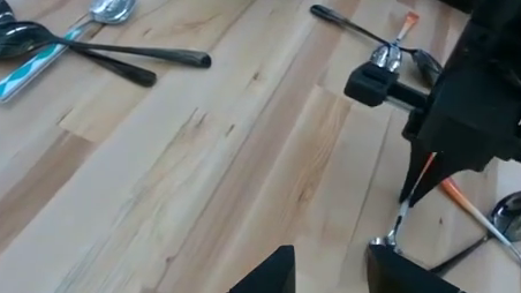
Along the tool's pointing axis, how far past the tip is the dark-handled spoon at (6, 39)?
about 0.24 metres
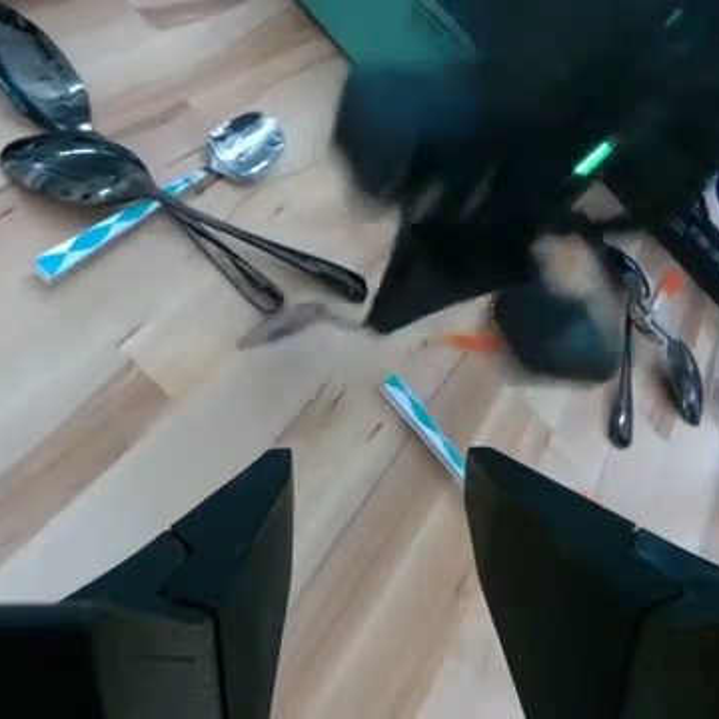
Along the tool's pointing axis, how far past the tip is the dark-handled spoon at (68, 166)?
about 0.23 metres
